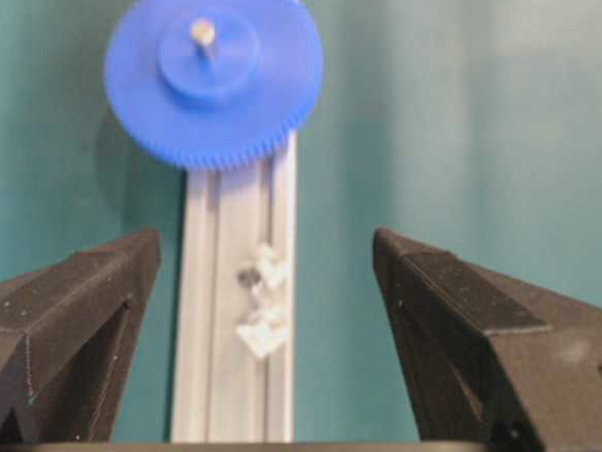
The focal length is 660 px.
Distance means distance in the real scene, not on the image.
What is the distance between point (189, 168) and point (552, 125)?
8.73 inches

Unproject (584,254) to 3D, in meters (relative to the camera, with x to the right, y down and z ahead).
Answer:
(0.159, 0.016, 0.373)

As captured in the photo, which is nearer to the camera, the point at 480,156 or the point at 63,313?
the point at 63,313

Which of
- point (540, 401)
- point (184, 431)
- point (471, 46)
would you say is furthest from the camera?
point (471, 46)

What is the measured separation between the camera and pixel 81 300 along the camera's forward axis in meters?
0.114

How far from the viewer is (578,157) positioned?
0.397 metres

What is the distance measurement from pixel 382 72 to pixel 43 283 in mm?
341

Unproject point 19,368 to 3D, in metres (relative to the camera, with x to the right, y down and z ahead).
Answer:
(-0.039, 0.020, 0.091)

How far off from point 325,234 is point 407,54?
13.6cm

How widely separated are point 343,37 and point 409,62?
4.7 centimetres

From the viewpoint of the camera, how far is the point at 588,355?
93 millimetres

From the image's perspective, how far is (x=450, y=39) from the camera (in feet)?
1.412

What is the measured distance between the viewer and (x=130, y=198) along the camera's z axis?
404mm

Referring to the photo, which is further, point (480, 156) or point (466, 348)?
point (480, 156)

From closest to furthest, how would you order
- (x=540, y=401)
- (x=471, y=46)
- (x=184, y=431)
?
1. (x=540, y=401)
2. (x=184, y=431)
3. (x=471, y=46)

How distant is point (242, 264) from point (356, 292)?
6.6 centimetres

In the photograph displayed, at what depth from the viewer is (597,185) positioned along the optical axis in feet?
1.277

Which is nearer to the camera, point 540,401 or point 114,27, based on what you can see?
point 540,401

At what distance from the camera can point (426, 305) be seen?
12.5cm

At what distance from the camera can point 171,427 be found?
1.133ft

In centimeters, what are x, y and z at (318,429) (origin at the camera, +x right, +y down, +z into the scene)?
(0.9, 10.6, 34.4)

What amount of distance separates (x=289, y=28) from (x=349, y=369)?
0.626 feet

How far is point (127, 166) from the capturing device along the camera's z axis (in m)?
0.413
